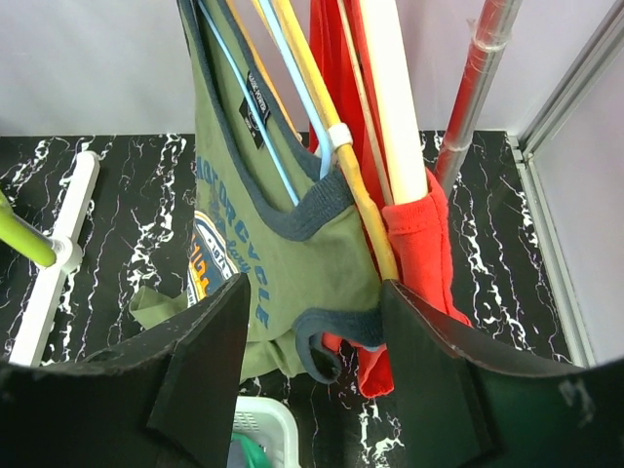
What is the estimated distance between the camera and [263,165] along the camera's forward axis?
0.262m

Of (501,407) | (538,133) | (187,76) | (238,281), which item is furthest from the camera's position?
(538,133)

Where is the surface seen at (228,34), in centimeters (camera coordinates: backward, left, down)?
(-26.3, 6.1, -14.2)

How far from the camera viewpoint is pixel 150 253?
0.582m

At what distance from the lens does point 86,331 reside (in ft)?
1.738

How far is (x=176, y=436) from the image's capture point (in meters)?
0.076

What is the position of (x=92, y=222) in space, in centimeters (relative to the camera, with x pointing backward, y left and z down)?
(-60.8, 35.9, -2.5)

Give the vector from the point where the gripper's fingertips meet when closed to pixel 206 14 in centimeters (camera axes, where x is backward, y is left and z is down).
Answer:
(-13.5, 8.1, -18.8)

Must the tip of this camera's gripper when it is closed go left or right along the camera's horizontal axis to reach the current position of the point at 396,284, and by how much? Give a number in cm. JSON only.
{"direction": "right", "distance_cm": 3.0}

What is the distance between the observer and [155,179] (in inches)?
25.30

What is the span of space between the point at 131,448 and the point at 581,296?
2.067 ft

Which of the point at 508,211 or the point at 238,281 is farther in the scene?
the point at 508,211

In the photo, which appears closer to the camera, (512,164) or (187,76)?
(187,76)

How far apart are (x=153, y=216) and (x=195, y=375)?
577mm

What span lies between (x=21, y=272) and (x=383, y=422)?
1.861 ft

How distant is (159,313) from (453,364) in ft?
1.563

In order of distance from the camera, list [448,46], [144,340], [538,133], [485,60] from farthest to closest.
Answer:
[538,133] > [448,46] > [485,60] > [144,340]

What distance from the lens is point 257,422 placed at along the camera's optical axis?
1.380ft

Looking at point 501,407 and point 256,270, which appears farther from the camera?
point 256,270

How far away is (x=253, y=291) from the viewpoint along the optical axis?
0.397 m

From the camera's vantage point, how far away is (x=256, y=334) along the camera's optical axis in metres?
0.401

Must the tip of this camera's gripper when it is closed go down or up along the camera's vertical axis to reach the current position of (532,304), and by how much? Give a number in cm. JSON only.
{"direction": "down", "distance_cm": 7.5}

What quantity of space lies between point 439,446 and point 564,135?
2.158ft

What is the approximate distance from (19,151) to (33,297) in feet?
1.013

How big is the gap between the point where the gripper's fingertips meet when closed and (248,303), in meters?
0.025

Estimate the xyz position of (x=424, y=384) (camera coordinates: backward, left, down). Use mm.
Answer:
(-91, -26, 35)

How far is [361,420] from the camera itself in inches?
18.68
